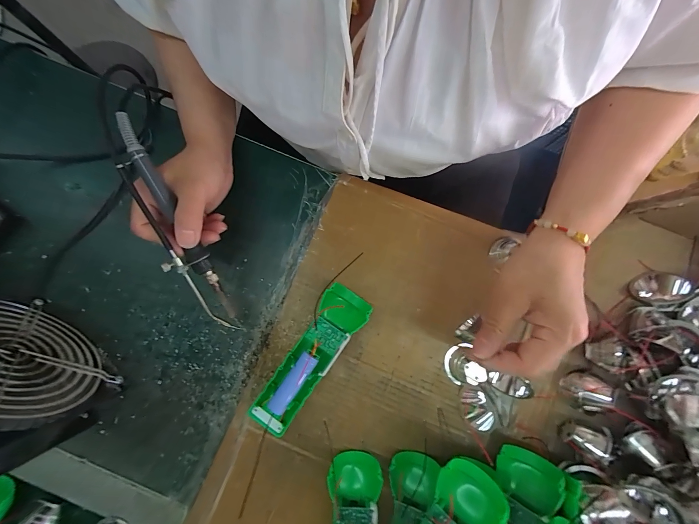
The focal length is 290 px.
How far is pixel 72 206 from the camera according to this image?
1.072 ft

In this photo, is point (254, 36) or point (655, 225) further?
point (655, 225)

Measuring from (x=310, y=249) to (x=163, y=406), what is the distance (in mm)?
225

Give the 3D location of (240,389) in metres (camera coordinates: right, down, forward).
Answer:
(-0.117, 0.136, 0.313)

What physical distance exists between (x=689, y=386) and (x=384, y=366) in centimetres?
26.2

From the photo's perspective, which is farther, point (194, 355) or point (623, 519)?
point (194, 355)

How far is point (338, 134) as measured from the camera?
0.249 meters

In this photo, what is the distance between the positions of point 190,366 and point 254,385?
75mm

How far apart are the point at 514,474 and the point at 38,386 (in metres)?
0.410

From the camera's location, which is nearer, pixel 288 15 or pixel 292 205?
pixel 288 15

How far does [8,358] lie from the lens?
0.749ft

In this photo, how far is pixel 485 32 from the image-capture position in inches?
6.09

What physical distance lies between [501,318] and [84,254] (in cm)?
41.8

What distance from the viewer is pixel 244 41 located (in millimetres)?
206

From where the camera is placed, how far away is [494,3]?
147mm

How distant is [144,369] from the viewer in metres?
0.312

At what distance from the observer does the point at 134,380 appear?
12.12 inches

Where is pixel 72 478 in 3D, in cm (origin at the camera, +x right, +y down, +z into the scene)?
(-27.2, 21.3, 28.9)

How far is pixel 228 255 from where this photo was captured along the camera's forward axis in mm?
332

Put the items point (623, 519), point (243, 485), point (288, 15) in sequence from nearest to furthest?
point (288, 15) → point (623, 519) → point (243, 485)

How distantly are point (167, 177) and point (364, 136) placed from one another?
17.7cm

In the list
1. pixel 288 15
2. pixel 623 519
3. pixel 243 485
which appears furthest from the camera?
pixel 243 485

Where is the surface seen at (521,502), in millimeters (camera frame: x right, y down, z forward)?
(152, 212, 259)
